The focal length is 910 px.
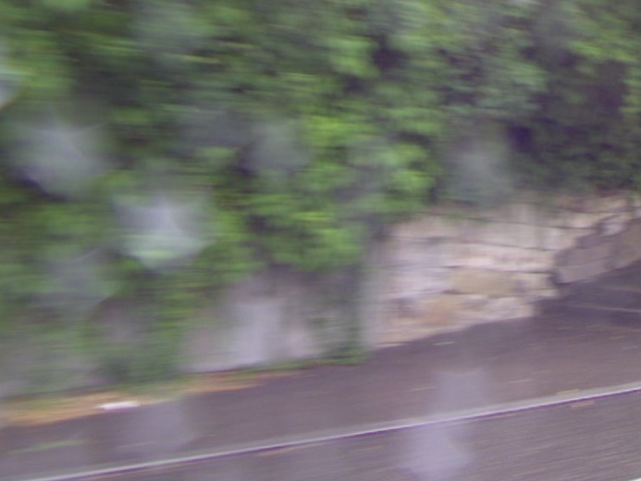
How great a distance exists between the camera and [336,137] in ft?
22.8

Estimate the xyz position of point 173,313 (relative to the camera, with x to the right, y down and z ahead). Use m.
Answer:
(-1.03, 0.49, 6.81)

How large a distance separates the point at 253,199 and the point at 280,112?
26.0 inches

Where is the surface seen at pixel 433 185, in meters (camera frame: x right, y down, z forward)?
(1.01, -0.47, 8.01)

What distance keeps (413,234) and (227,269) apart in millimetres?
1751

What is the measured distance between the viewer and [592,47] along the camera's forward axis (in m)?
7.49

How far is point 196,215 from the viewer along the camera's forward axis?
6.78 meters

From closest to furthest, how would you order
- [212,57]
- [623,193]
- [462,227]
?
[212,57], [462,227], [623,193]

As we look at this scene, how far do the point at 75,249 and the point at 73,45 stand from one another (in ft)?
4.36

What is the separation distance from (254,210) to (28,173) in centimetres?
168

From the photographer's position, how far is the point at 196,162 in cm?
663

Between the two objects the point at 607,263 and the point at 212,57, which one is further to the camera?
the point at 607,263

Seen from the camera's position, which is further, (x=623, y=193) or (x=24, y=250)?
(x=623, y=193)

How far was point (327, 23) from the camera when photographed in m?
6.72

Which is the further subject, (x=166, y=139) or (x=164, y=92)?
(x=166, y=139)

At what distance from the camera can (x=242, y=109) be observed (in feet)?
22.0

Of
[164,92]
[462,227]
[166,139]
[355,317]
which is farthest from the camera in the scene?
[462,227]

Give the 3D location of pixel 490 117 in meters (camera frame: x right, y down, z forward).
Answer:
(1.59, -1.10, 8.32)

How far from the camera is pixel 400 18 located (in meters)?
6.71

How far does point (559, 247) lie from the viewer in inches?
379

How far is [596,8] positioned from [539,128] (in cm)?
149

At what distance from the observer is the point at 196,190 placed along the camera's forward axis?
6.74m

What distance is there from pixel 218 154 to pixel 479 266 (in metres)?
3.11
